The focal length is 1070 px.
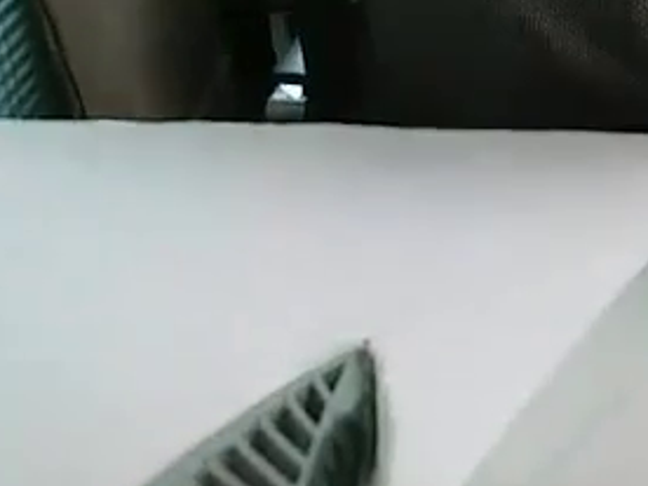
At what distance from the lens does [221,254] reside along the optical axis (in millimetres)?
364

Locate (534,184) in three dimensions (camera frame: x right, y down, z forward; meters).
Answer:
(0.076, -0.021, 0.382)

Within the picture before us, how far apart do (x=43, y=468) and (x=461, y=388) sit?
117 millimetres

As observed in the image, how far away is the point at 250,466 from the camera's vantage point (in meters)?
0.103

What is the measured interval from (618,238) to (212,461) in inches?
11.06

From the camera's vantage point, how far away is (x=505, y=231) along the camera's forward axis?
0.363 metres

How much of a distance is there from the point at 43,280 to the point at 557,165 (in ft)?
0.603

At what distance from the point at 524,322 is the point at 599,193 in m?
0.072

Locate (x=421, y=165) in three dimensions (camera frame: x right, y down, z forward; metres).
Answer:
(0.036, -0.028, 0.391)

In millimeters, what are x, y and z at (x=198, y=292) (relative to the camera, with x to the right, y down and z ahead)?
(-40, 16, 352)

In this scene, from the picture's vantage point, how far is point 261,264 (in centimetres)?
36.0

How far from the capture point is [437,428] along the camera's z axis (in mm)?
305

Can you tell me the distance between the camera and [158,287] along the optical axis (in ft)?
1.158

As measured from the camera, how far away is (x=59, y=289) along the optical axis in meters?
0.352

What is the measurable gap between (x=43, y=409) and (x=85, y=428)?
0.047ft

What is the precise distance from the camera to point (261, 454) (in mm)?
106

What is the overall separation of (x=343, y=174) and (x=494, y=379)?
0.108m

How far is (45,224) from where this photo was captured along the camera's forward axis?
376 millimetres
